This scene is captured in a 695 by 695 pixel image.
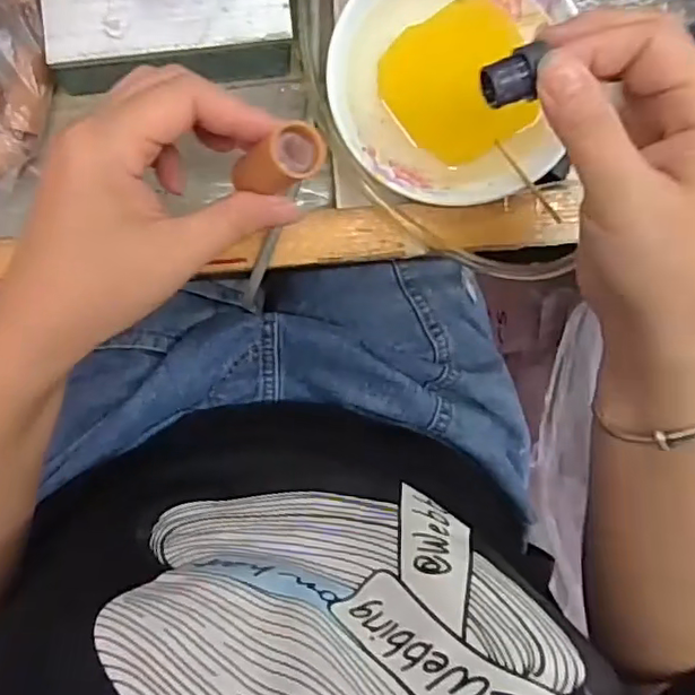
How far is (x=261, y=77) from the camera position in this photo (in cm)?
35.0

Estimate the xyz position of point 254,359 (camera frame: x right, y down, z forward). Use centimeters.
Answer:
(-6.5, 0.7, 43.6)

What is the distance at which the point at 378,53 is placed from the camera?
0.34 meters

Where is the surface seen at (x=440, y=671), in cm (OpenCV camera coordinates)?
(2.9, 10.7, 23.6)

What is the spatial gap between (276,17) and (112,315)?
16.8 centimetres

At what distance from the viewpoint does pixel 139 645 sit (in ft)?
0.71

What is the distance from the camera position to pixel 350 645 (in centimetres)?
24.2

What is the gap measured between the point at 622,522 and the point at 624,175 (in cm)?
17.8

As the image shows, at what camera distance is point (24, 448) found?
27.6 centimetres

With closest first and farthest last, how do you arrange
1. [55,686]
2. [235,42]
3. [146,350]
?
[55,686], [235,42], [146,350]

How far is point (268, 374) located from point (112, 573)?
8.45 inches

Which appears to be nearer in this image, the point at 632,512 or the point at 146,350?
the point at 632,512

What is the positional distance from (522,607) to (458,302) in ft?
0.77

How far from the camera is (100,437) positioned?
40.9 cm

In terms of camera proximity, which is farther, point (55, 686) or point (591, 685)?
point (591, 685)

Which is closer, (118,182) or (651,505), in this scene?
(118,182)

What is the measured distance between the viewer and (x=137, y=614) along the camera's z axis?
228 mm

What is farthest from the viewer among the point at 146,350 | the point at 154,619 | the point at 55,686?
the point at 146,350

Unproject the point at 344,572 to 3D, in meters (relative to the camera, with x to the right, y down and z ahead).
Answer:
(-0.004, 0.092, 0.280)

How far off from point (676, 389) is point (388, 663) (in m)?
0.15

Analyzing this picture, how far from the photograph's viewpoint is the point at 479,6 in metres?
0.33

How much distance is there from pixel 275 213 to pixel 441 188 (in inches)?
4.98

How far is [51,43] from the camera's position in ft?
0.92
